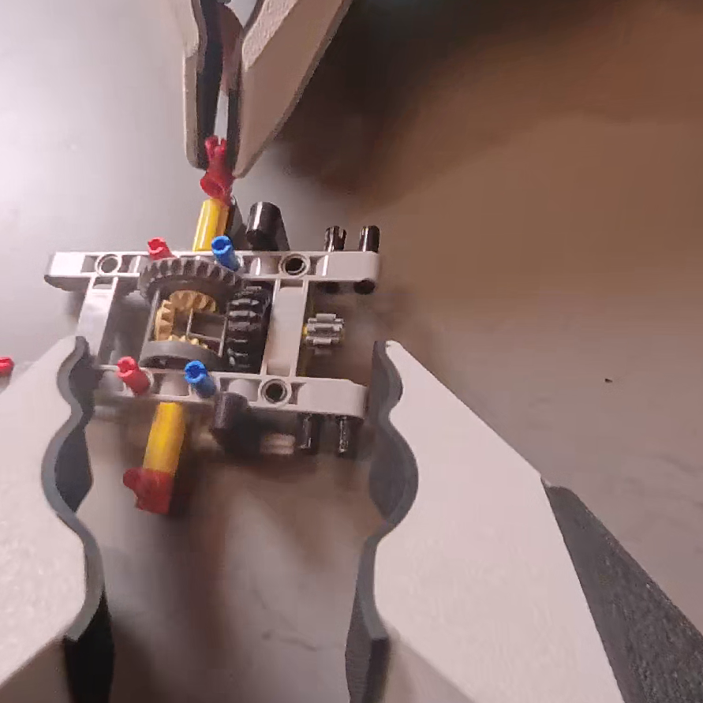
Point 207,276 is how far from the camera?
(1) 7.4cm
(2) 2.0cm
(3) 3.8cm
(4) 14.2cm

4

Camera-to-point 90,242 range?
(1) 17.4cm
(2) 25.2cm
(3) 12.0cm

1

Depth estimate for point 177,289, please.
(1) 7.0cm
(2) 14.7cm

2

Range to point 484,443?
(1) 6.4cm
(2) 10.5cm

2

Which lies at the greater depth: point 288,456 or point 583,646?
(1) point 583,646
(2) point 288,456

2

What is the depth value of point 402,11?
(1) 21.8cm
(2) 41.6cm

1

